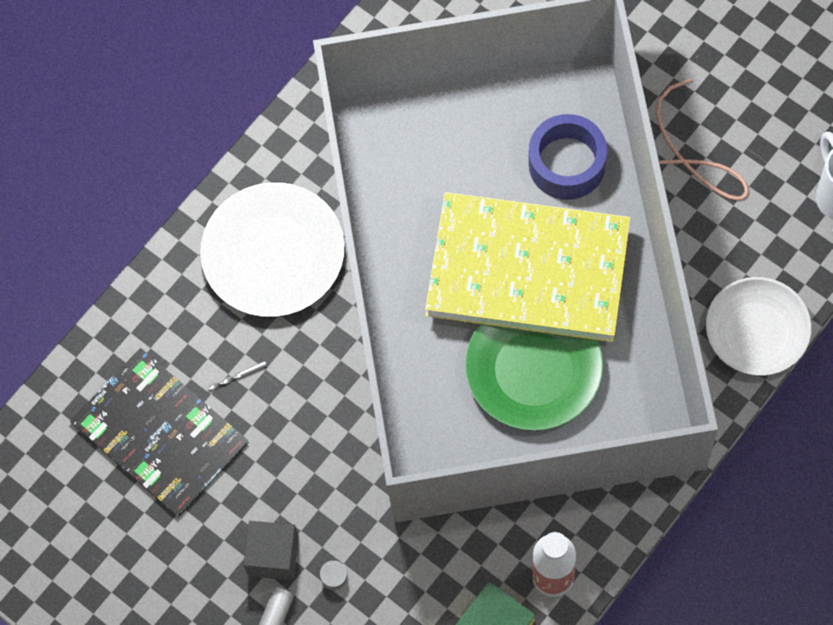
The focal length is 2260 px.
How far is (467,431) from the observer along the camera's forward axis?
2874mm

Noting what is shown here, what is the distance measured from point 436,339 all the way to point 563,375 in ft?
0.560

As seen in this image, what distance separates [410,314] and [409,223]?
0.421 feet

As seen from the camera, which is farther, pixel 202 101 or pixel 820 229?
pixel 202 101

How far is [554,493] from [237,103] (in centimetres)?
147.6

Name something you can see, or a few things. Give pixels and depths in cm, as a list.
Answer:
- book (528,266): 289.9 cm

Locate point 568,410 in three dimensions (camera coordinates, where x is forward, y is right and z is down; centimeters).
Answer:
(286.1, 19.3, 12.4)

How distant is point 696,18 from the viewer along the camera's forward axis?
10.062 feet

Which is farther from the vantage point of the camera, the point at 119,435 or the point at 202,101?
the point at 202,101

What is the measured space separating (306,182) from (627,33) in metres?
0.473

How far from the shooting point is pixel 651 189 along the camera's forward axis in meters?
2.863

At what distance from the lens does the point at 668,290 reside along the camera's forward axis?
9.379ft

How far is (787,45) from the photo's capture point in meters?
3.047

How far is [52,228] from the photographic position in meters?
4.016

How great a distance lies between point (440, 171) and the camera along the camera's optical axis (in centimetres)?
300.1

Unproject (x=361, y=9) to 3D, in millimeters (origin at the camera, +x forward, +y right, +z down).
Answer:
(3094, -76, -416)

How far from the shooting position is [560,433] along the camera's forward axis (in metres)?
2.868
